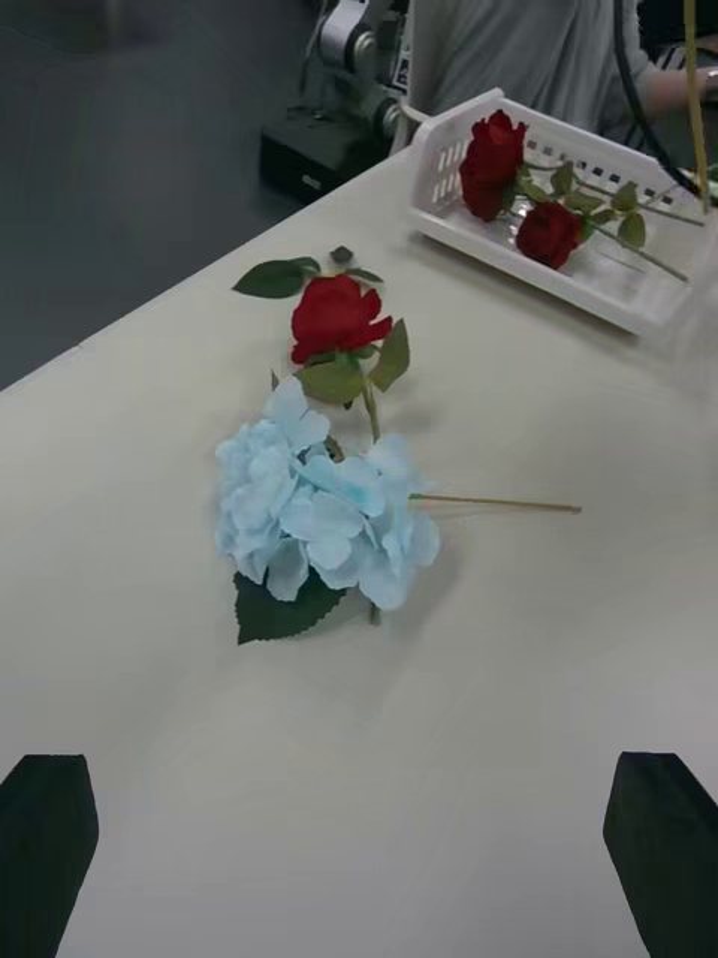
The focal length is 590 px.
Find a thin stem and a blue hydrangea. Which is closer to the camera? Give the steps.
Thin stem: at (609, 234), depth ≈ 71.2 cm
Blue hydrangea: at (280, 500), depth ≈ 34.7 cm
Compare the depths: 34.7 < 71.2
Answer: blue hydrangea
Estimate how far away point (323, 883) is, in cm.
29.0
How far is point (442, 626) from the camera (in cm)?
39.4
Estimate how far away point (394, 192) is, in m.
0.80
